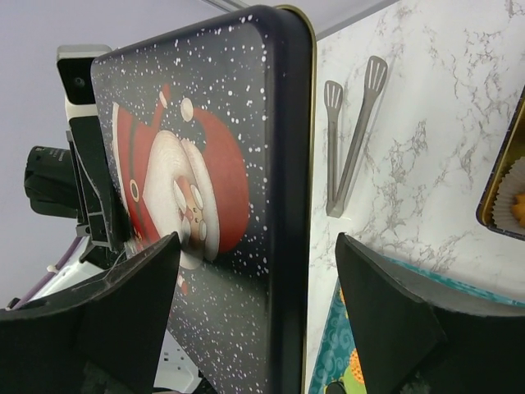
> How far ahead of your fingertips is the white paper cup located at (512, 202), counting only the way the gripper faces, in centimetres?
10.8
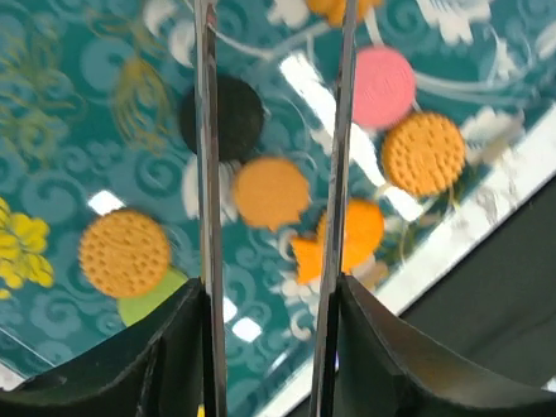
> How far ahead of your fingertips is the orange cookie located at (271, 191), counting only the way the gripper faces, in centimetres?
10.6
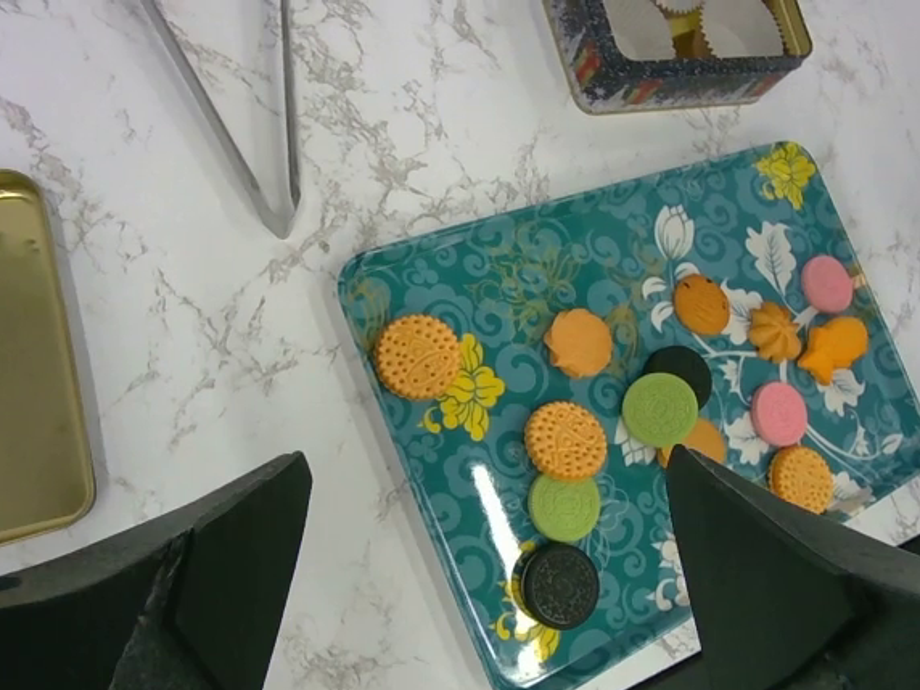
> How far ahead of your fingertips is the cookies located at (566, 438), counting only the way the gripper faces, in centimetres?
12.8
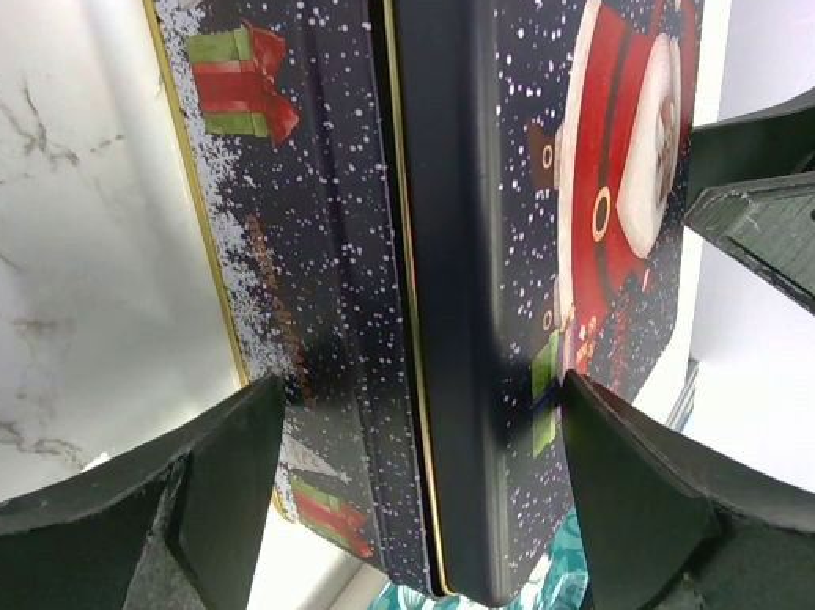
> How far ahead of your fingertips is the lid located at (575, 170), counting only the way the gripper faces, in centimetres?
2.6
